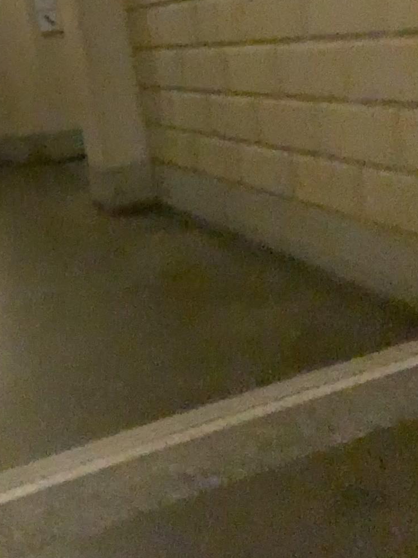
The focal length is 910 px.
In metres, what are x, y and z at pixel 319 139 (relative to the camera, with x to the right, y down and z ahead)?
(0.54, -0.67, 4.39)

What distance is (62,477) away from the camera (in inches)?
88.3

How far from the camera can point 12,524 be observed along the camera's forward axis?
2.05 m

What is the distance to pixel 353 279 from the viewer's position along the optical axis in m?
4.40

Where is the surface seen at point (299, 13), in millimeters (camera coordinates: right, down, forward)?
(424, -1246, 4221)

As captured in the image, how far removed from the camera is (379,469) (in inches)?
81.3

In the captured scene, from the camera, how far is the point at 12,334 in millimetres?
4447

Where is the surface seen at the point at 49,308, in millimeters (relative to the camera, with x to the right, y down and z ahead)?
(-836, 159, 4750)

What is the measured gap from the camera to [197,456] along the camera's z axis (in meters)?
2.23

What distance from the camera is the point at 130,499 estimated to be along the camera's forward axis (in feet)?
6.86

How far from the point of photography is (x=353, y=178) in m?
4.20

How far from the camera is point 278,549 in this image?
1836mm
